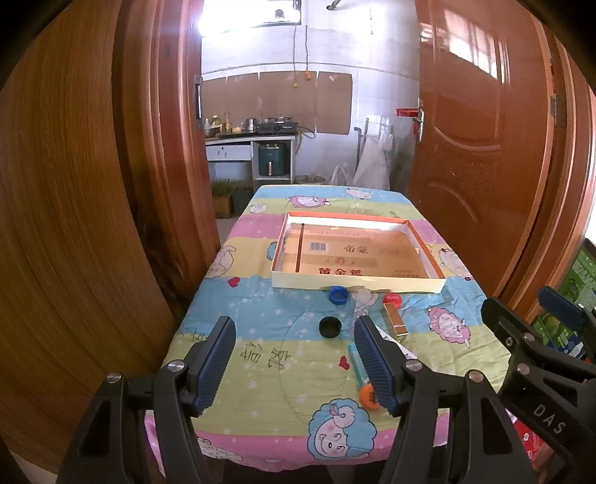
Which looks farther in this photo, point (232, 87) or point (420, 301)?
point (232, 87)

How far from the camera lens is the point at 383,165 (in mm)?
1459

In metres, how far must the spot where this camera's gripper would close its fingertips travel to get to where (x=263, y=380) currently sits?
0.153

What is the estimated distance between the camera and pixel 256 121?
1916mm

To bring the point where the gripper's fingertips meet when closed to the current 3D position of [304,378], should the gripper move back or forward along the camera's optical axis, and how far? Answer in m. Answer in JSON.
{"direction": "forward", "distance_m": 0.110}

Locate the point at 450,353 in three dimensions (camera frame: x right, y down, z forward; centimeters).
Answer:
(21.8, 13.2, 24.9)

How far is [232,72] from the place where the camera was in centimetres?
164.0

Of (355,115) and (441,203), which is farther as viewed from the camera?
(355,115)

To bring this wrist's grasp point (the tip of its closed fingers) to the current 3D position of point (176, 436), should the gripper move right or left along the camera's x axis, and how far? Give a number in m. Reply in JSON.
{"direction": "left", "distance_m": 0.032}

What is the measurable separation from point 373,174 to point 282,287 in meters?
1.453

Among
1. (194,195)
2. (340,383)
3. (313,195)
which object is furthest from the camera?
(313,195)

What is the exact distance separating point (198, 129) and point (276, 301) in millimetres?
315

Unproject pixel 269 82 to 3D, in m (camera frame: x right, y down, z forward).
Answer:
(-0.253, -1.724, 1.710)

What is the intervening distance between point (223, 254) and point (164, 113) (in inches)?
11.17

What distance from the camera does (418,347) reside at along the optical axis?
264 mm

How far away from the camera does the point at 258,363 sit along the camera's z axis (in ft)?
0.836

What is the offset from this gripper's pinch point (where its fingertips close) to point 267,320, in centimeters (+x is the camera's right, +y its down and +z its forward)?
(-4.0, 4.9, 18.1)

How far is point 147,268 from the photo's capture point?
0.816ft

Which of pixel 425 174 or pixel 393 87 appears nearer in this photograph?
pixel 425 174

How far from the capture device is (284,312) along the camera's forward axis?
32.3cm

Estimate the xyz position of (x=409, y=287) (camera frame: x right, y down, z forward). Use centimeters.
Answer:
(18.8, 4.5, 34.3)

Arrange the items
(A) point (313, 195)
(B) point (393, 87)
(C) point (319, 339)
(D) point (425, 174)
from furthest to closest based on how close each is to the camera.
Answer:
(B) point (393, 87), (D) point (425, 174), (A) point (313, 195), (C) point (319, 339)

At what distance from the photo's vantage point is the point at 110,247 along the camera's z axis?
0.598 ft

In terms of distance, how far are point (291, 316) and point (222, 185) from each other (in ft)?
6.699

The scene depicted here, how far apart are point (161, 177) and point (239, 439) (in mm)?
335

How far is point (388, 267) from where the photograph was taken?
406mm

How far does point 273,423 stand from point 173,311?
0.226 m
